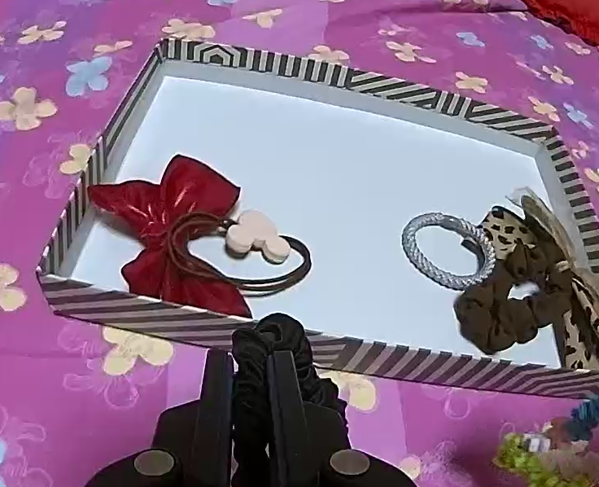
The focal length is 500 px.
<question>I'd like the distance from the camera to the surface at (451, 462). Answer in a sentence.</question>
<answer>Seen from the camera, the surface at (451, 462) lies at a depth of 22.6cm.</answer>
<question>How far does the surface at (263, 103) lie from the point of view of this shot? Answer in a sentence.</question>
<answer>The distance between the lens and the surface at (263, 103) is 36.7cm.</answer>
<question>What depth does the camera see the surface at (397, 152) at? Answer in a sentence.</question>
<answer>The surface at (397, 152) sits 36.3cm from the camera.</answer>
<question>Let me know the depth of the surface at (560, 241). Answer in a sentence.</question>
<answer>The surface at (560, 241) has a depth from the camera of 29.0cm.</answer>
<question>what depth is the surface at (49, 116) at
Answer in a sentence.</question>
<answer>The distance between the camera and the surface at (49, 116) comes out to 32.5cm.</answer>
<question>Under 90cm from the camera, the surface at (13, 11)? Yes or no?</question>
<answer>yes</answer>
